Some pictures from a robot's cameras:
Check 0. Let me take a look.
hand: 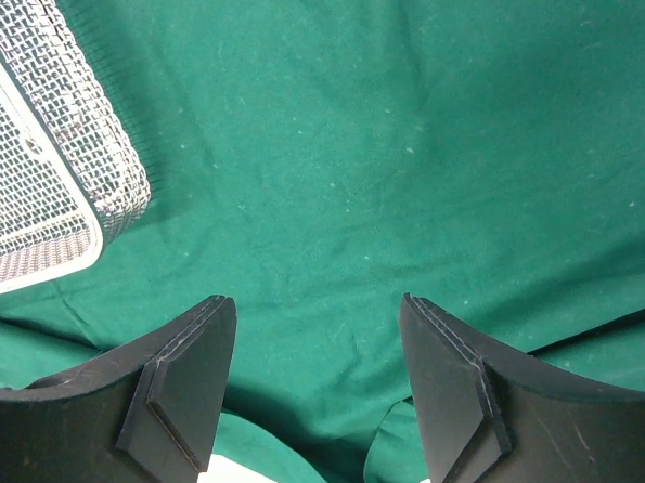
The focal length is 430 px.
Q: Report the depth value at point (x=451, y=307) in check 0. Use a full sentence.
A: The camera's distance to point (x=451, y=307) in check 0 comes out to 26.8 cm.
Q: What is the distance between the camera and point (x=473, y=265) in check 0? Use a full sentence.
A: From the lens, point (x=473, y=265) in check 0 is about 25.3 cm away.
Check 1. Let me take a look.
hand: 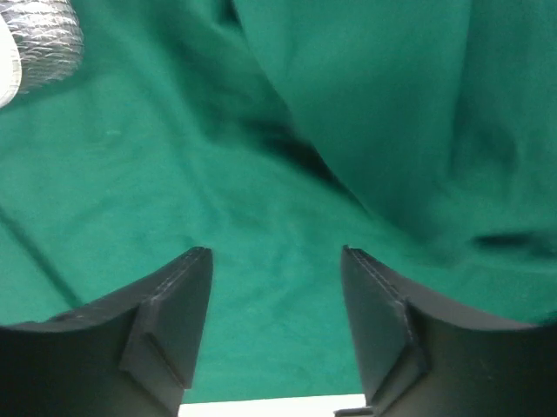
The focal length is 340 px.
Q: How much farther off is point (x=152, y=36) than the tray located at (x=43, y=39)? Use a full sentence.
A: Taking the tray located at (x=43, y=39) as the reference, point (x=152, y=36) is farther away by 3.1 cm.
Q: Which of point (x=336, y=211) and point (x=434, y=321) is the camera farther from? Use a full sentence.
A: Given point (x=336, y=211) and point (x=434, y=321), the farther one from the lens is point (x=336, y=211).
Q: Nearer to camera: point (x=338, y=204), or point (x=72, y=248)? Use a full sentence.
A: Between point (x=338, y=204) and point (x=72, y=248), the one that comes first in depth is point (x=338, y=204).
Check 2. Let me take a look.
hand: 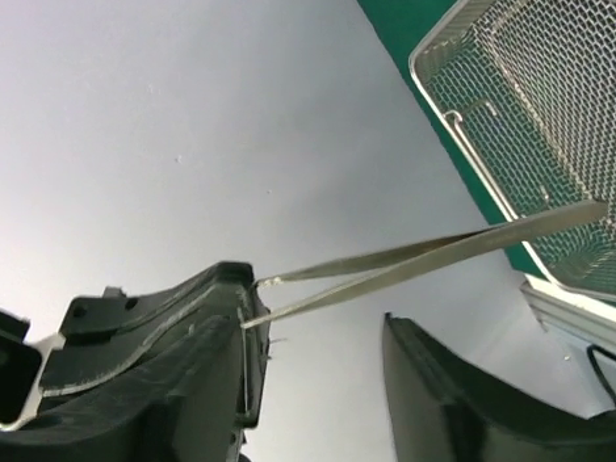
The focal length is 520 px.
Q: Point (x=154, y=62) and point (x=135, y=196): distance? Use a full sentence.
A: Between point (x=154, y=62) and point (x=135, y=196), the distance is 15.4 cm.
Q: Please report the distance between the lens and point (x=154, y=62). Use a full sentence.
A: The camera sees point (x=154, y=62) at a depth of 59.7 cm.
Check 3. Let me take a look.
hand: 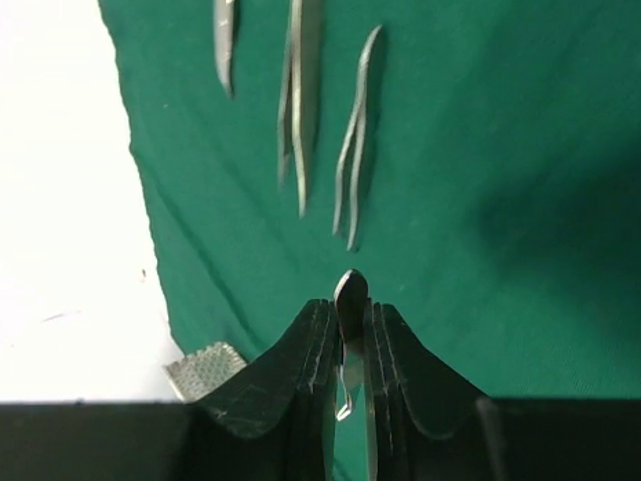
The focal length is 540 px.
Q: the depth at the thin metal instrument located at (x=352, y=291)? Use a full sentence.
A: The distance between the lens and the thin metal instrument located at (x=352, y=291) is 13.5 cm.
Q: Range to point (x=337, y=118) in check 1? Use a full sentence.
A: The depth at point (x=337, y=118) in check 1 is 20.0 cm.
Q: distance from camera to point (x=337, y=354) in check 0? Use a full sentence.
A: From where the picture was taken, point (x=337, y=354) in check 0 is about 30.7 cm away.
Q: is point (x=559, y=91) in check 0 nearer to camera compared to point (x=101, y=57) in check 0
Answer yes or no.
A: yes
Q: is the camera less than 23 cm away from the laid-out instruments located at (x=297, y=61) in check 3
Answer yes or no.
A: yes
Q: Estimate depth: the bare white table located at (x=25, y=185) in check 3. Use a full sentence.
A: The bare white table located at (x=25, y=185) in check 3 appears at a camera distance of 67.4 cm.
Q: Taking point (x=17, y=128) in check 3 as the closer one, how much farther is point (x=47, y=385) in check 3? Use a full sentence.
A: The camera's distance to point (x=47, y=385) in check 3 is greater than its distance to point (x=17, y=128) in check 3 by 37.8 cm.
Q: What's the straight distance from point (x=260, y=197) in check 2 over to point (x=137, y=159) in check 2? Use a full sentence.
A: The 3D distance between point (x=260, y=197) in check 2 and point (x=137, y=159) in check 2 comes to 15.1 cm.
